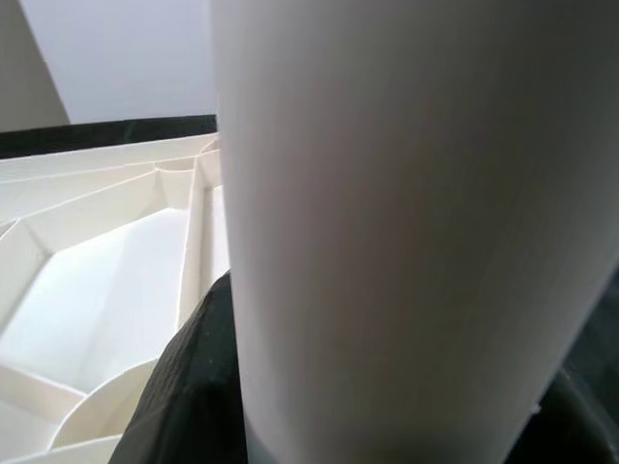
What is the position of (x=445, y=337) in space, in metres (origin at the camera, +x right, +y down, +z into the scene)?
(0.019, 0.015, 0.054)

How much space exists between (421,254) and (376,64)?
0.075 feet

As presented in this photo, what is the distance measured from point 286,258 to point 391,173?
0.059 feet

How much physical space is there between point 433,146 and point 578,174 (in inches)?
0.69

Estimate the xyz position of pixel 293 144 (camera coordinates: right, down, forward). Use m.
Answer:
(-0.002, -0.010, 0.046)

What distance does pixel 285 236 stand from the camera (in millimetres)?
51

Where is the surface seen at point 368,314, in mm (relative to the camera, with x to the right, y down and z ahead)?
(8, 12, 53)

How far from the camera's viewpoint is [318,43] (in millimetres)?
41

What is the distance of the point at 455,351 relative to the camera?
0.180 ft

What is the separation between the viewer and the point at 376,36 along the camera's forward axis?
0.129ft

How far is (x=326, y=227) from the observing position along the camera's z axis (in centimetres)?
4.9

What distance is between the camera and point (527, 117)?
0.04 m

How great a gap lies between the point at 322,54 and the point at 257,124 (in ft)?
0.04

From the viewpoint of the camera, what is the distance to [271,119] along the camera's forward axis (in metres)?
0.05

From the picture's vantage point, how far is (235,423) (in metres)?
0.06

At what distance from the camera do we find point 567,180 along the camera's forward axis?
4.5cm

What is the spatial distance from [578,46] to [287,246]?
0.126 feet
